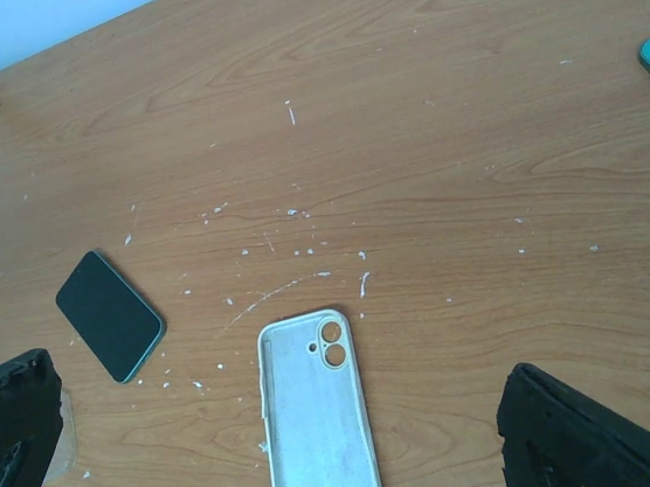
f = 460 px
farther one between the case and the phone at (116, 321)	the phone
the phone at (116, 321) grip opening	0.073 m
